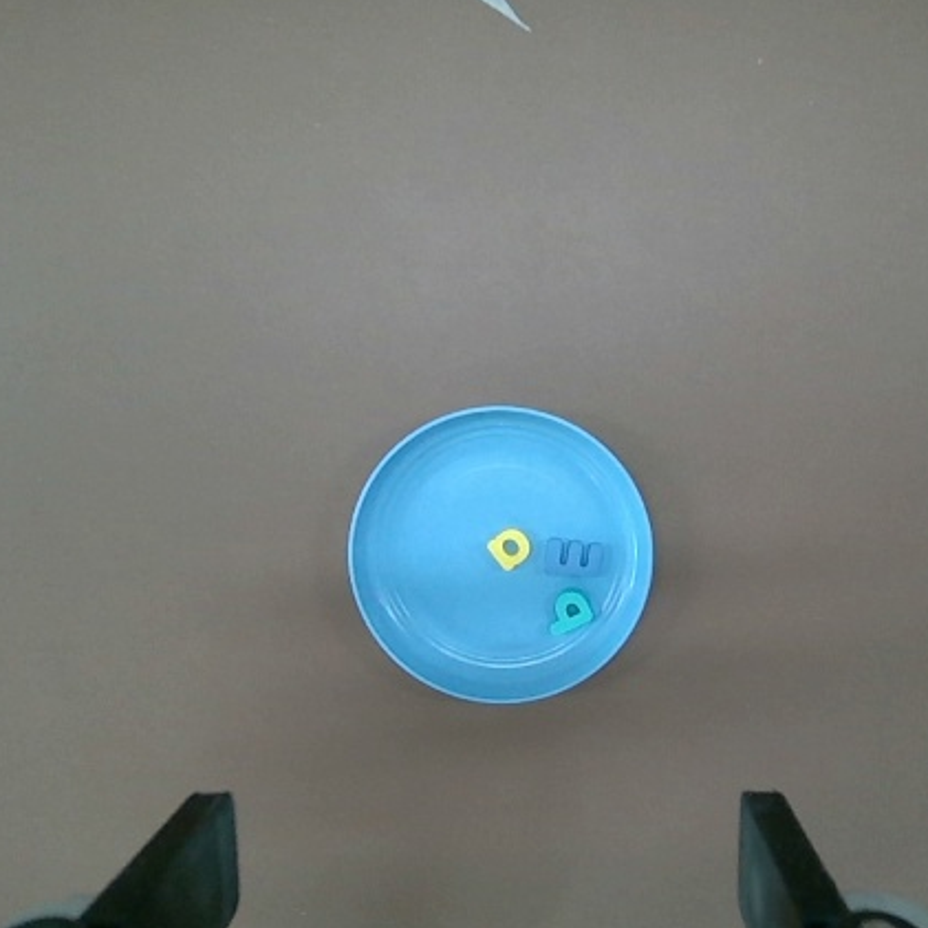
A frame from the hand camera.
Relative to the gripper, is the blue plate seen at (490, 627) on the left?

Yes.

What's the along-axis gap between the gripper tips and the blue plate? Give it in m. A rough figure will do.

0.41 metres.

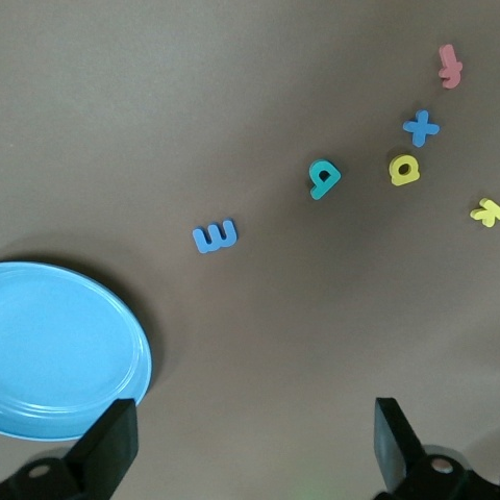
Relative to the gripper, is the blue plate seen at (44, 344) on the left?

Yes.

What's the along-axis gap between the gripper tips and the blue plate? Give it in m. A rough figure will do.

0.21 metres.

